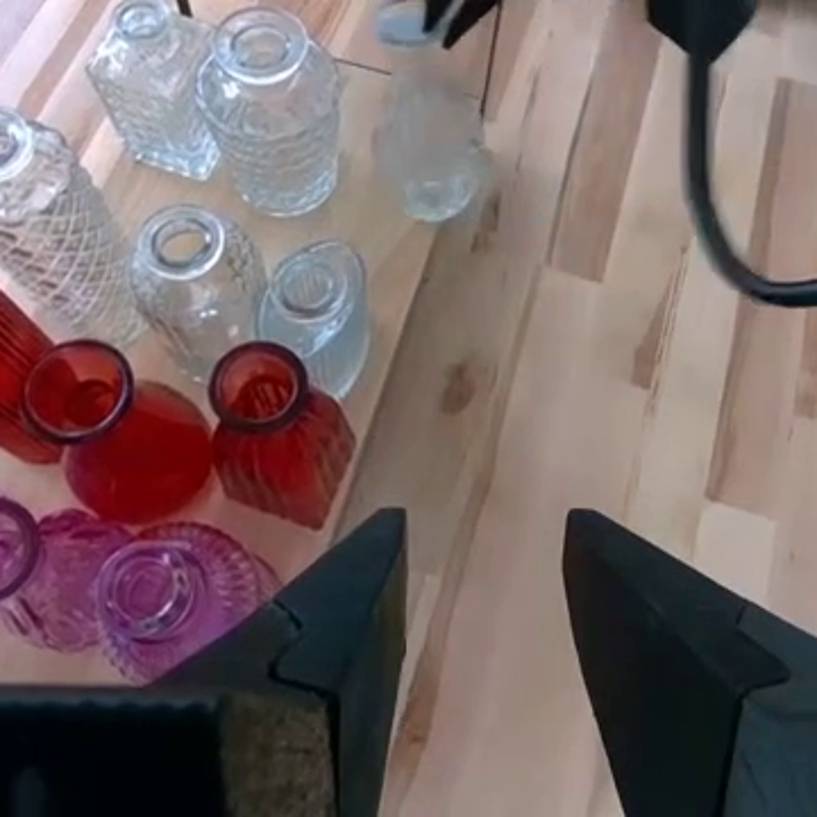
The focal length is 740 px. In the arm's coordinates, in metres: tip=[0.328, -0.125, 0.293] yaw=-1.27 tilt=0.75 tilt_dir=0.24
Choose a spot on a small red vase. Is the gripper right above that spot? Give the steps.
Small red vase: pixel (130, 427)
Going straight down, the gripper lands at: (421, 677)
Error right in the picture ~ -0.124 m
Error up in the picture ~ 0.088 m
Picture right, in the arm's axes = (cos(yaw), sin(yaw)) = (cos(-1.27), sin(-1.27)) = (0.296, -0.955)
Picture up, in the arm's axes = (-sin(yaw), cos(yaw)) = (0.955, 0.296)
Move = error right * picture right + error up * picture up = -0.124 * (0.296, -0.955) + 0.088 * (0.955, 0.296) = (0.047, 0.144) m
Target = tip + move = (0.328, -0.125) + (0.047, 0.144) = (0.375, 0.019) m
Length of the move = sqrt(0.047**2 + 0.144**2) = 0.151 m
Lined up (within 0.02 m)? 0.151 >= 0.02, so no
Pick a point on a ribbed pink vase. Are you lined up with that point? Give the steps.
Ribbed pink vase: pixel (184, 582)
Going straight down, the gripper lands at: (421, 677)
Error right in the picture ~ -0.084 m
Error up in the picture ~ 0.020 m
Picture right, in the arm's axes = (cos(yaw), sin(yaw)) = (cos(-1.27), sin(-1.27)) = (0.296, -0.955)
Picture up, in the arm's axes = (-sin(yaw), cos(yaw)) = (0.955, 0.296)
Move = error right * picture right + error up * picture up = -0.084 * (0.296, -0.955) + 0.020 * (0.955, 0.296) = (-0.006, 0.086) m
Target = tip + move = (0.328, -0.125) + (-0.006, 0.086) = (0.322, -0.039) m
Length of the move = sqrt((-0.006)**2 + 0.086**2) = 0.086 m
Lined up (within 0.02 m)? 0.086 >= 0.02, so no
